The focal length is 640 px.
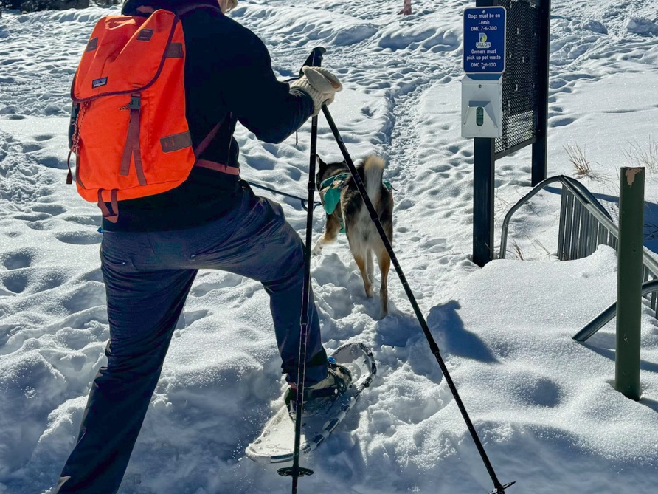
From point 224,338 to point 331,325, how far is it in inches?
27.6

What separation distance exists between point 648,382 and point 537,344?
22.7 inches

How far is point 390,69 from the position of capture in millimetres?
13431

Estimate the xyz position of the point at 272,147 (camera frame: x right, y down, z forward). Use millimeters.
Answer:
(-752, -1346, 8659)

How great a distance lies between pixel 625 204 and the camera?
8.01 feet

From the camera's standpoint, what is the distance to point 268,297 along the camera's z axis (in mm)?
4389

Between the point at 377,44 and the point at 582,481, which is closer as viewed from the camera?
the point at 582,481

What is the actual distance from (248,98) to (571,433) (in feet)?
5.89

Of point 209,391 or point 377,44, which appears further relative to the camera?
point 377,44

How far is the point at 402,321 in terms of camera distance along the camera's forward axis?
4144mm

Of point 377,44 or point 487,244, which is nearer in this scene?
point 487,244

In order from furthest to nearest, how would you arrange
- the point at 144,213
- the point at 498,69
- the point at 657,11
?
the point at 657,11
the point at 498,69
the point at 144,213

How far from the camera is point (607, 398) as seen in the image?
8.86 feet

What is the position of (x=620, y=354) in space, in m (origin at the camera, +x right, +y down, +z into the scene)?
(1.25, 0.47, 2.69)

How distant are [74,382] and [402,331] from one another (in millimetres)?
1842

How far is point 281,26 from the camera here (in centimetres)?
2002

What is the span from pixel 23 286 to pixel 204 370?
71.9 inches

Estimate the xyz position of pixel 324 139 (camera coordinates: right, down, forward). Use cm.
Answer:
(-6, -149, 885)

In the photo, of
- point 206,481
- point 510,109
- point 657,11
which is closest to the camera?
point 206,481

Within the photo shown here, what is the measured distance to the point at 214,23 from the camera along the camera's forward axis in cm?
219

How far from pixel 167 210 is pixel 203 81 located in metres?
0.46

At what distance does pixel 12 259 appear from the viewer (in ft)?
16.2

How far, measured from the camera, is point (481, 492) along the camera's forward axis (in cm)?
248
